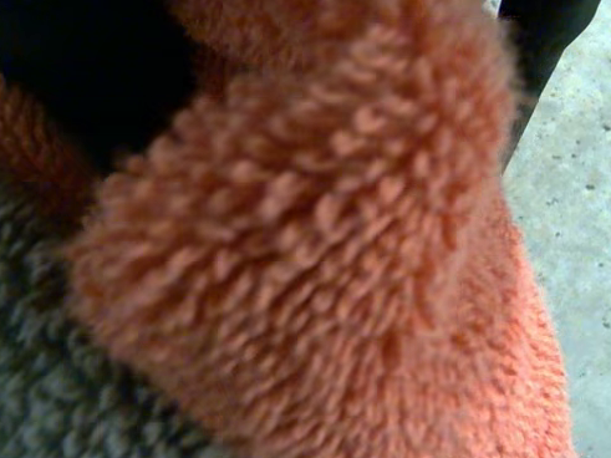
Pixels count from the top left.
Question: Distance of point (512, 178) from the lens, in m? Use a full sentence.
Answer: From where the picture was taken, point (512, 178) is about 0.528 m away.

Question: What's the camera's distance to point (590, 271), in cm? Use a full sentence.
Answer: The camera is separated from point (590, 271) by 50.8 cm.

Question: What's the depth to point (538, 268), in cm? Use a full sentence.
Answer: Point (538, 268) lies at roughly 50.9 cm from the camera.

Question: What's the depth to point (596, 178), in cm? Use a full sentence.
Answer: Point (596, 178) is at a depth of 52.9 cm.

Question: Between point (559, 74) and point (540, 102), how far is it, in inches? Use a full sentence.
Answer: Measured in 3D, the distance from point (540, 102) to point (559, 74) is 1.7 in.

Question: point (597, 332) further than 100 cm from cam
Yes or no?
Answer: no

